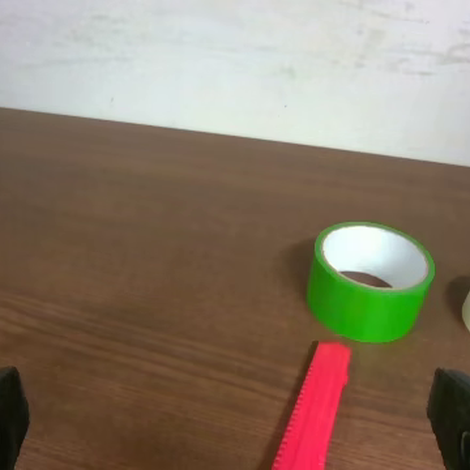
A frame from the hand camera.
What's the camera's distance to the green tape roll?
Approximately 0.302 m.
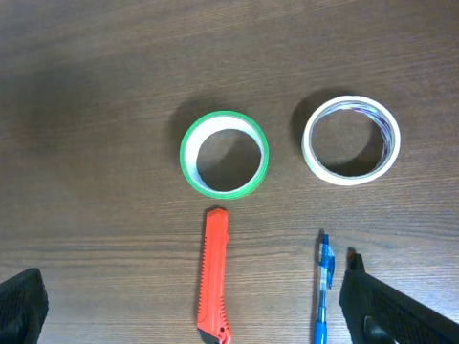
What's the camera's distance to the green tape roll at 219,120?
Approximately 0.328 m.
